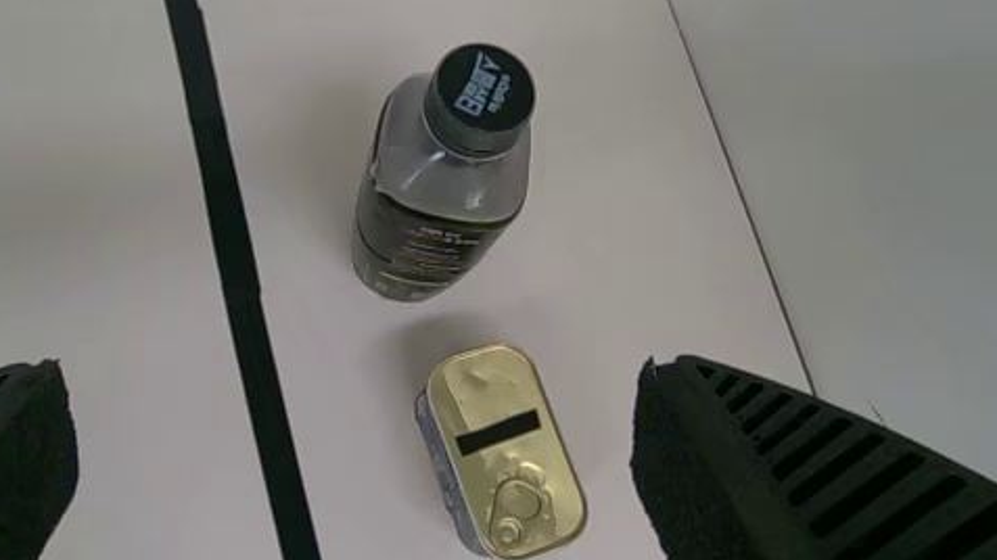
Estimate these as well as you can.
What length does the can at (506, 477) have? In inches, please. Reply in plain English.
The true length of the can at (506, 477), not its pixel size, is 3.9 in.
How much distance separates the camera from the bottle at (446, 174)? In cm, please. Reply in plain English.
The depth of the bottle at (446, 174) is 32.4 cm.
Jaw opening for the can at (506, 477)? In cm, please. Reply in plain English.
The estimated width of the can at (506, 477) is 6.2 cm.
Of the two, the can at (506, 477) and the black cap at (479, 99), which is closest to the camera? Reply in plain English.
Comparing how far the can at (506, 477) and the black cap at (479, 99) are from the camera, the nearer is the black cap.
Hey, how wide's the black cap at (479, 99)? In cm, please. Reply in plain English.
The physical width of the black cap at (479, 99) comes out to 4.1 cm.
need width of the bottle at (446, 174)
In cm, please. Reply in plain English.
Edge to edge, the bottle at (446, 174) spans 6.6 cm.
